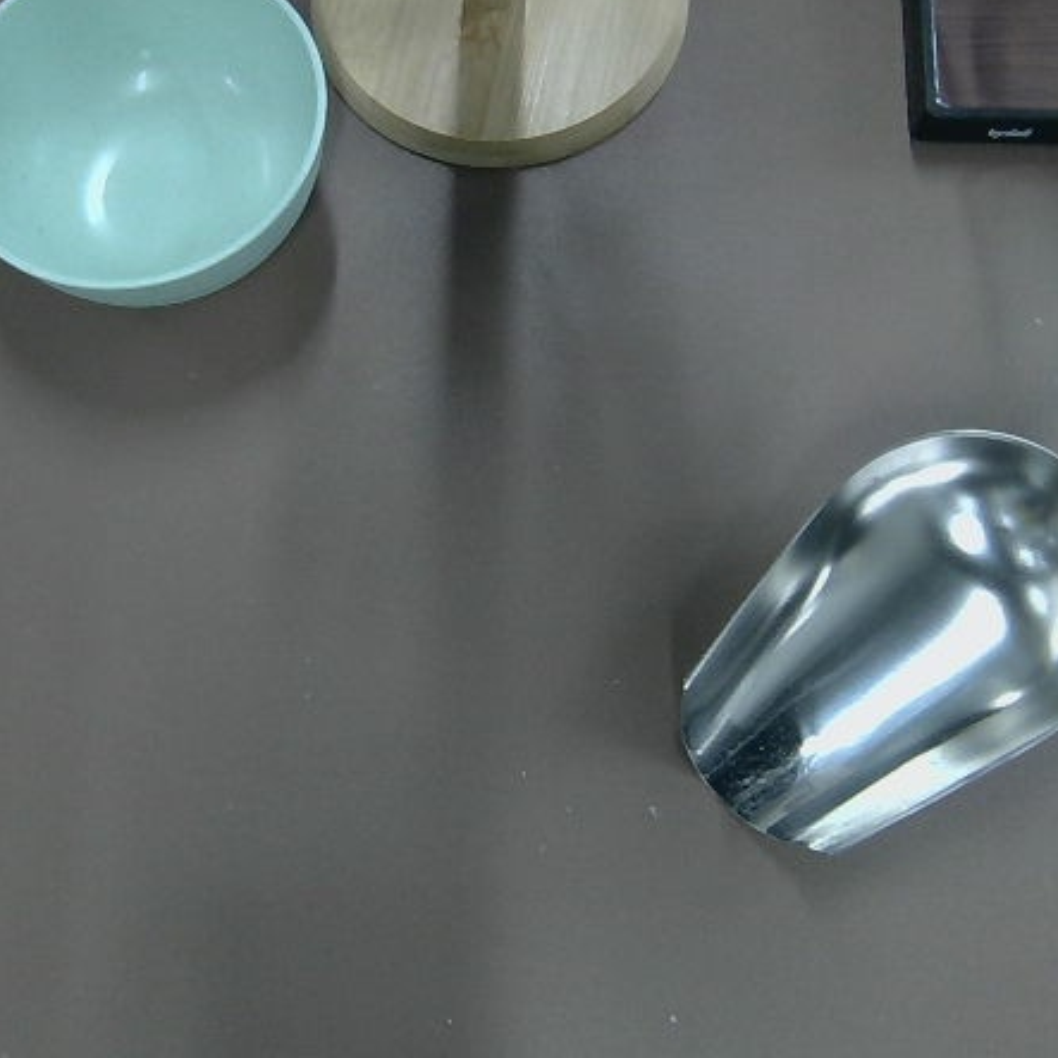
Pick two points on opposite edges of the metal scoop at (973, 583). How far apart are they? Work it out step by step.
Actual size ≈ 9.7 cm
Edges: (898, 446), (1054, 731)
Apparent size = √((1054 - 898)² + (731 - 446)²) = 325 px
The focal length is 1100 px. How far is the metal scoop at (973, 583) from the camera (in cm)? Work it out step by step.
Distance = focal length × actual size / apparent size = 1100 × 9.7 / 325 = 32.8 cm
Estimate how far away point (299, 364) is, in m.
0.411
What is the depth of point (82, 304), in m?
0.421
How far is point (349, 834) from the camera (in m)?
0.367
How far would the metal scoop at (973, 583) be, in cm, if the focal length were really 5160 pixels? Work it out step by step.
Distance = focal length × actual size / apparent size = 5160 × 9.7 / 325 = 154.0 cm
